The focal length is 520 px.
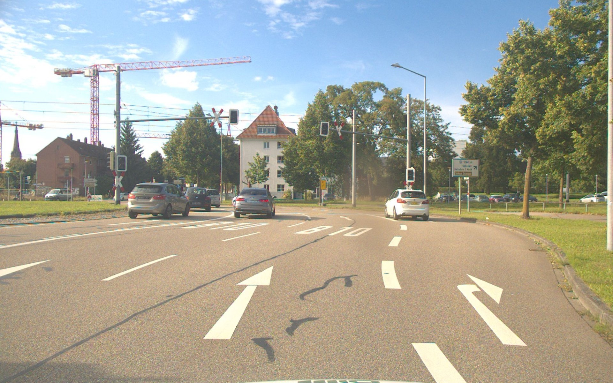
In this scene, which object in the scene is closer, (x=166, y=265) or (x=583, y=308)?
(x=583, y=308)

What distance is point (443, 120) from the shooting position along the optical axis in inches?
2686

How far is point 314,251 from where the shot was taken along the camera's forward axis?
40.9 feet

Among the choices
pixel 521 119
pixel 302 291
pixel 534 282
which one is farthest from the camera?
pixel 521 119

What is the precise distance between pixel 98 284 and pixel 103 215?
58.9 feet

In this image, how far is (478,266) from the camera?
1029cm

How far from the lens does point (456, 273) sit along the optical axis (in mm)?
9476

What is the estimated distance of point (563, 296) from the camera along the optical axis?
772 centimetres

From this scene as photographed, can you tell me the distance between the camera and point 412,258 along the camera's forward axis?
1156 centimetres

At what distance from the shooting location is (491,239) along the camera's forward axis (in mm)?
16415

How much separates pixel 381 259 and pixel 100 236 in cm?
858

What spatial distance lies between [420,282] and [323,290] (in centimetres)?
192

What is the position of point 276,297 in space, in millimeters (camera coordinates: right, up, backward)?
(-483, -1453, -7184)

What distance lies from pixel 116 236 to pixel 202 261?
5744 mm

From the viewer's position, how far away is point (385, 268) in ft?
32.8

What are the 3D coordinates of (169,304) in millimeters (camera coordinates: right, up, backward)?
(-1835, -1434, -6647)

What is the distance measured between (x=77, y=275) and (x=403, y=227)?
14.7m

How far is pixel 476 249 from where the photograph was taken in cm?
1353

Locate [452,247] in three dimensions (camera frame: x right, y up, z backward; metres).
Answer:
(3.81, -1.52, -13.96)

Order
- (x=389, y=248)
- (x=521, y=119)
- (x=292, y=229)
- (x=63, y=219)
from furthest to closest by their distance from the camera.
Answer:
(x=521, y=119), (x=63, y=219), (x=292, y=229), (x=389, y=248)

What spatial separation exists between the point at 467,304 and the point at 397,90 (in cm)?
5402

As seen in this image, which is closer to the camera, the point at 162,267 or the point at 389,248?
the point at 162,267

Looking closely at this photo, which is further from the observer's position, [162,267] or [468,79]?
[468,79]
